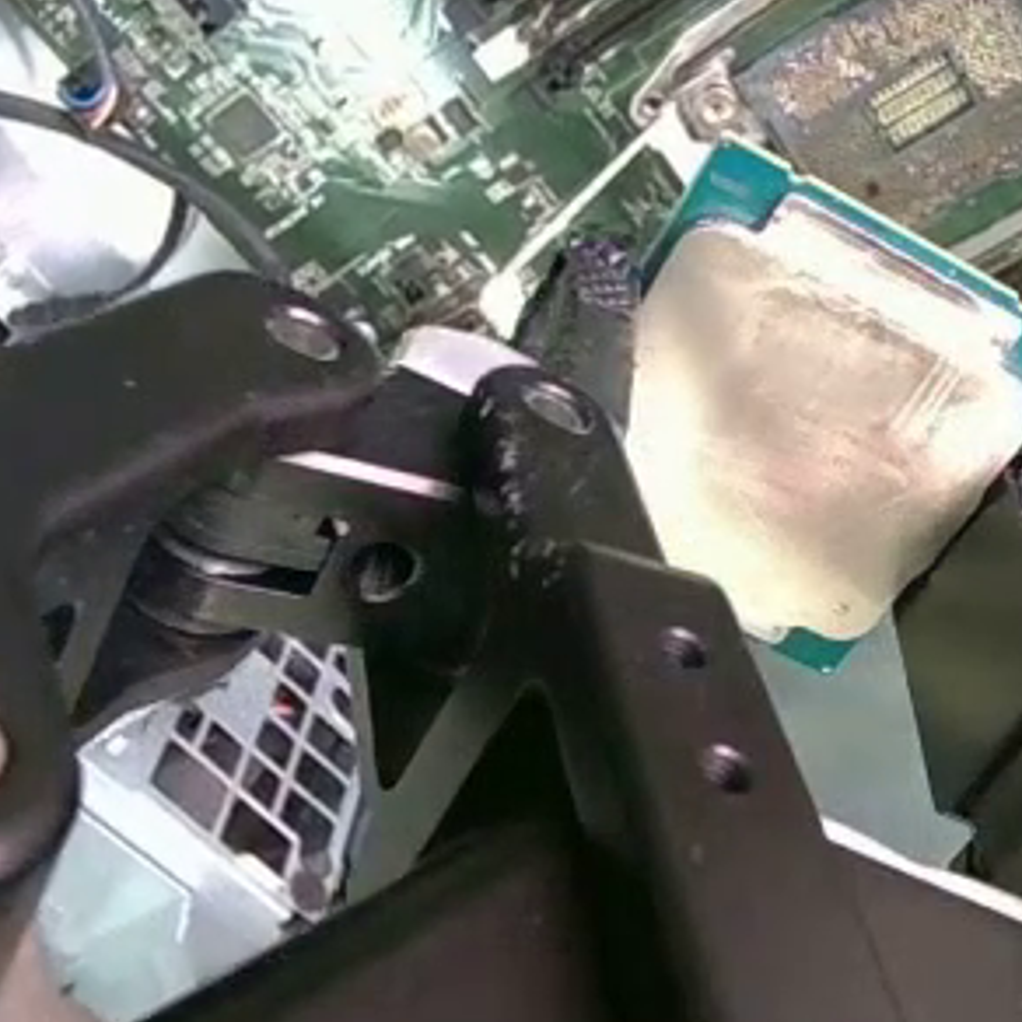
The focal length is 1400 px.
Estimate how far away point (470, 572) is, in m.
0.11
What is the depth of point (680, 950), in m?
0.07
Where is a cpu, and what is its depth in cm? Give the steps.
Location: (834, 428)
Edge pixels: (635, 319), (971, 513)
Size in the image = sqrt((971 - 635)**2 + (513 - 319)**2) = 388 px
Actual size ~ 4.2 cm
Depth = focal length * actual size / size in the image = 1400 * 4.2 / 388 = 15.2 cm
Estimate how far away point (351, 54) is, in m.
0.28
